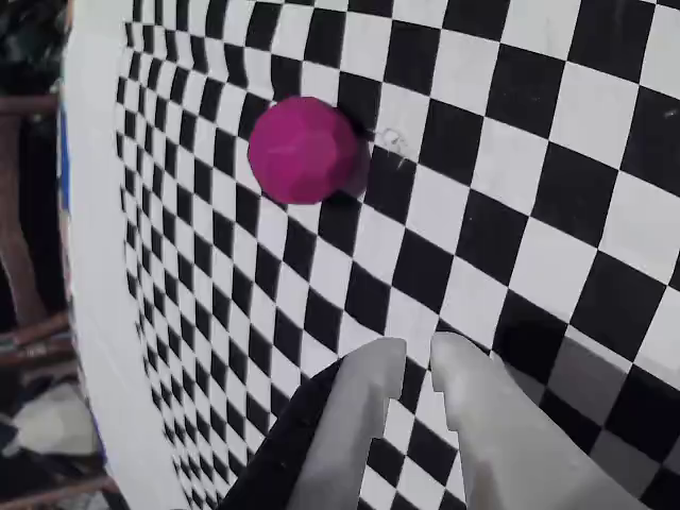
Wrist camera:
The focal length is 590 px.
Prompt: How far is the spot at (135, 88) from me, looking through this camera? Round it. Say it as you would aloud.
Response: thirteen inches

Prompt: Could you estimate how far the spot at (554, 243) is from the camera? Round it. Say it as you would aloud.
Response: five inches

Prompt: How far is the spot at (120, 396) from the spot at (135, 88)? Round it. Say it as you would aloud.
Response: thirteen inches

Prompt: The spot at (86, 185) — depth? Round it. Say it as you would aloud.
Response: eighteen inches

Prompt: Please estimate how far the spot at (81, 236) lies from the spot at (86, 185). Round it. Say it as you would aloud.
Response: three inches

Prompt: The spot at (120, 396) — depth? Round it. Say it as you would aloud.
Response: twenty inches

